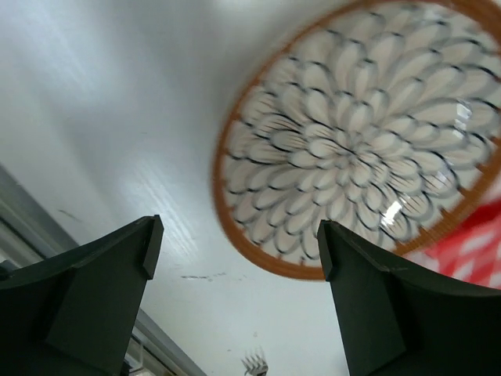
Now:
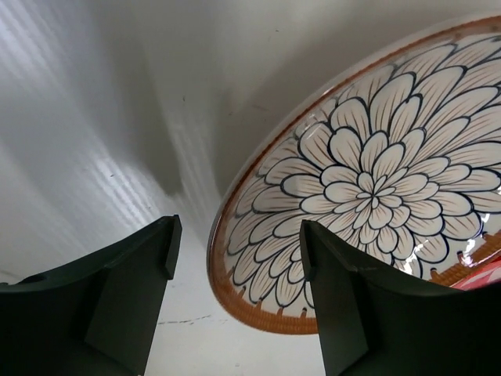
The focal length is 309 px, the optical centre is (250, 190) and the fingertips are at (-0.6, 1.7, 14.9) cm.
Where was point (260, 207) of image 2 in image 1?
[254, 157]
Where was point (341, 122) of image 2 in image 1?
[307, 82]
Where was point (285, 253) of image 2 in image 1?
[282, 206]
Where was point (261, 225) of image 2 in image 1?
[258, 175]
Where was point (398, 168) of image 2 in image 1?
[370, 127]
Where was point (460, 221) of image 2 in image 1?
[438, 178]
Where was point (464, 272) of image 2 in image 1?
[450, 227]
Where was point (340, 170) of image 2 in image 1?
[317, 127]
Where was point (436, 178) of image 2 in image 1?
[406, 137]
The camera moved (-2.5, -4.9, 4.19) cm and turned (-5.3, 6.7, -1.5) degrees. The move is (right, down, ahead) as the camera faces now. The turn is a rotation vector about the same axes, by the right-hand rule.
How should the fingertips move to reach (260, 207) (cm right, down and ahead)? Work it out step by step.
Same point in image 1: (254, 157)
Lens distortion: small
With the camera's turn undone = (254, 157) rotated by (5.3, -6.7, 1.5) degrees = (219, 127)
Disparity in y = 127 - 207 = -80 px
Pixels from centre = 127 - 190 = -63 px
Depth = (focal length * move down - pixels from centre * move ahead) / disparity = (309 * (-4.9) - (-63) * 4.19) / (-80) = (-1514.1 - (-263.97)) / (-80) = -1250.13 / (-80) = 15.6 cm
Right of the camera = (x - centre x) * depth / focal length = (260 - 250) * 15.6 / 309 = 0.5 cm
Down from the camera = (y - centre y) * depth / focal length = (207 - 190) * 15.6 / 309 = 0.9 cm
Offset = (right, down, depth) - fingertips = (0.5, 0.9, 15.6) - (-0.6, 1.7, 14.9) = (1.1, -0.8, 0.7) cm
Between the fingers? maybe
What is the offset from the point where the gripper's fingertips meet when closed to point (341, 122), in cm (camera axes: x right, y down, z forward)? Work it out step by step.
Same point in image 1: (307, 82)
Lens distortion: small
With the camera's turn undone = (307, 82) rotated by (5.3, -6.7, 1.5) degrees = (275, 52)
Disparity in y = 52 - 122 = -70 px
Pixels from centre = 52 - 190 = -138 px
Depth = (focal length * move down - pixels from centre * move ahead) / disparity = (309 * (-4.9) - (-138) * 4.19) / (-70) = (-1514.1 - (-578.22)) / (-70) = -935.88 / (-70) = 13.4 cm
Right of the camera = (x - centre x) * depth / focal length = (341 - 250) * 13.4 / 309 = 3.9 cm
Down from the camera = (y - centre y) * depth / focal length = (122 - 190) * 13.4 / 309 = -2.9 cm
Offset = (right, down, depth) - fingertips = (3.9, -2.9, 13.4) - (-0.6, 1.7, 14.9) = (4.5, -4.6, -1.5) cm
Between the fingers? no
